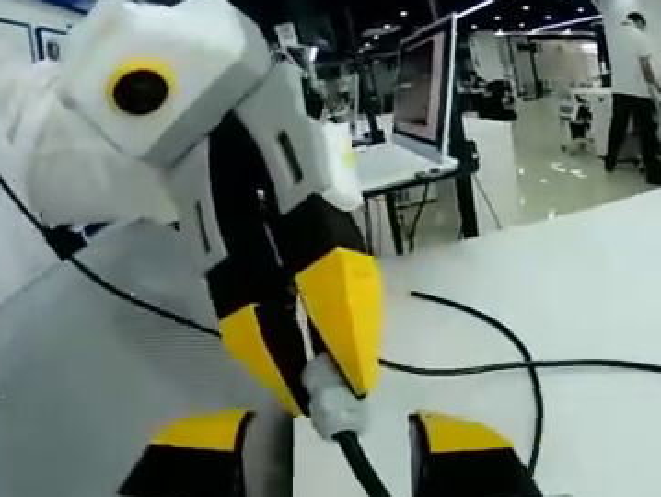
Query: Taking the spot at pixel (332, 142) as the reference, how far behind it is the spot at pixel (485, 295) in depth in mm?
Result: 345 millimetres
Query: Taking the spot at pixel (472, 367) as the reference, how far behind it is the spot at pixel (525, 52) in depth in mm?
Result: 4141 millimetres
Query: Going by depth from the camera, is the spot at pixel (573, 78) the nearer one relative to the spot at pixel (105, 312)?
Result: no
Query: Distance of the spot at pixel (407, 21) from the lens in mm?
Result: 4282 millimetres
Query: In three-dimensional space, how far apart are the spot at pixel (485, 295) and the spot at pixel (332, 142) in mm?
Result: 415 millimetres
